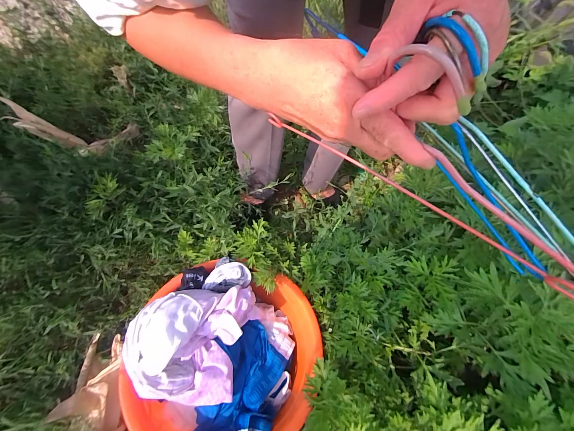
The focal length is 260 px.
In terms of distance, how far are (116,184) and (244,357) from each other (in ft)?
1.550

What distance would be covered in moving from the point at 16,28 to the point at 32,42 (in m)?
0.051

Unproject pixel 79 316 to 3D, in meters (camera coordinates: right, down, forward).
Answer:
(-0.412, 0.199, 0.524)

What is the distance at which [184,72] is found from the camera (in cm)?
26.4

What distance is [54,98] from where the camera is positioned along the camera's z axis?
29.35 inches

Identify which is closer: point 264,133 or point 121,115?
point 264,133

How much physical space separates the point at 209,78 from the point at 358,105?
0.150m

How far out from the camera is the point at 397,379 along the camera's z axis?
1.527ft

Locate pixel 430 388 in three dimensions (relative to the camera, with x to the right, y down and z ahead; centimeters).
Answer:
(21.4, 25.9, 39.5)

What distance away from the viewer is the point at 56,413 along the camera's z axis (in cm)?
41.3

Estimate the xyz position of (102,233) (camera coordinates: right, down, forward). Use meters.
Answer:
(-0.415, 0.039, 0.592)

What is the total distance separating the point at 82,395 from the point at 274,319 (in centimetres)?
35.6

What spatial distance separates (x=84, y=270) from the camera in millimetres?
579

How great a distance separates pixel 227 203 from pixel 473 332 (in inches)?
21.00

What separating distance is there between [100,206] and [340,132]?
2.054 ft

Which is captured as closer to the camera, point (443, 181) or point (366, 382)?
point (443, 181)

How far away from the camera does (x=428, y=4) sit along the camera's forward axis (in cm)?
16.4

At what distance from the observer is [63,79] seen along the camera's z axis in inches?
30.86

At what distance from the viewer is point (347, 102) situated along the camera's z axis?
0.623ft

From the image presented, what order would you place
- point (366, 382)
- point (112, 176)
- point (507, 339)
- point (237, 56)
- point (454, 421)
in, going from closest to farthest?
point (237, 56) → point (454, 421) → point (507, 339) → point (366, 382) → point (112, 176)

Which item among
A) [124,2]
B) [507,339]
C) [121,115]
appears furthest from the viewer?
[121,115]

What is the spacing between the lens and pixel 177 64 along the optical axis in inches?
10.40

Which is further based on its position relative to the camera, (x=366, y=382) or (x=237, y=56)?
(x=366, y=382)
